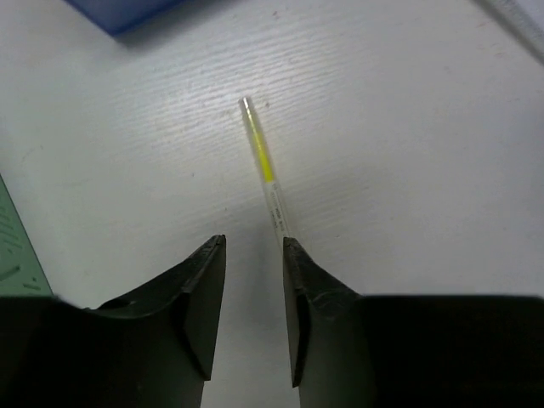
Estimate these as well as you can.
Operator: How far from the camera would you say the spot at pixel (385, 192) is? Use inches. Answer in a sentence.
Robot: The distance from the camera to the spot at pixel (385, 192) is 8.7 inches.
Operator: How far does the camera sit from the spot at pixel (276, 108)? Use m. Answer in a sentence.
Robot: From the lens, the spot at pixel (276, 108) is about 0.209 metres away.
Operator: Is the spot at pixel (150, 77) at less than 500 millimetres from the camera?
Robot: yes
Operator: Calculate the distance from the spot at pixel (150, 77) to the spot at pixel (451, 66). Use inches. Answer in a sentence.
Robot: The direct distance between the spot at pixel (150, 77) and the spot at pixel (451, 66) works out to 7.4 inches.
